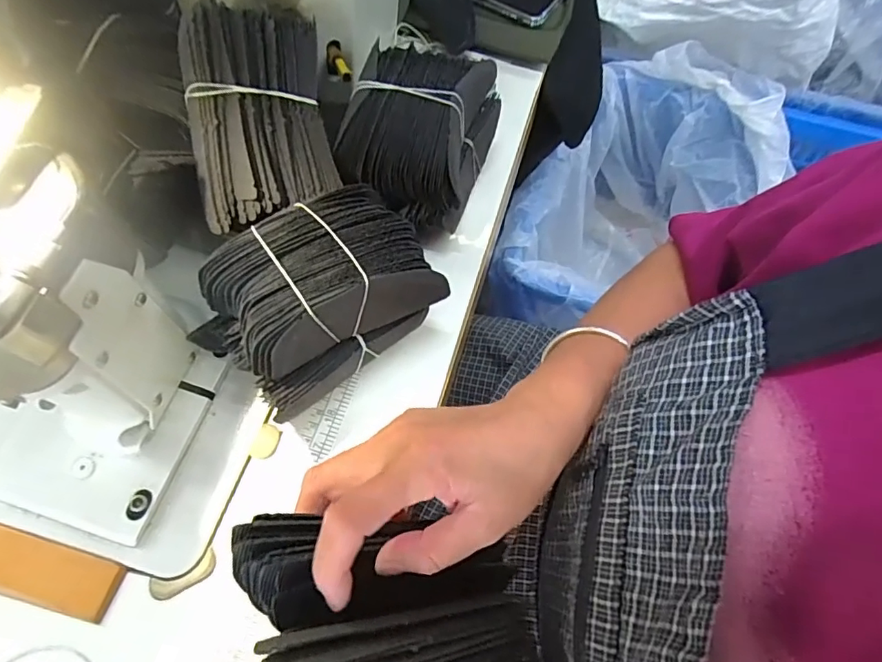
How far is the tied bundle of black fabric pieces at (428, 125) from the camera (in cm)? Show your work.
Edge pixels: (479, 59), (419, 232)
Real size ≈ 14.2 cm
Apparent size = √((479 - 419)² + (232 - 59)²) = 183 px
Focal length ≈ 510 px
Distance from the camera = focal length · real size / apparent size = 510 · 14.2 / 183 = 39.6 cm
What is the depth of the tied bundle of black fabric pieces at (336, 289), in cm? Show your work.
Edge pixels: (204, 349), (392, 210)
Real size ≈ 15.4 cm
Apparent size = √((392 - 204)² + (349 - 210)²) = 234 px
Distance from the camera = focal length · real size / apparent size = 510 · 15.4 / 234 = 33.6 cm
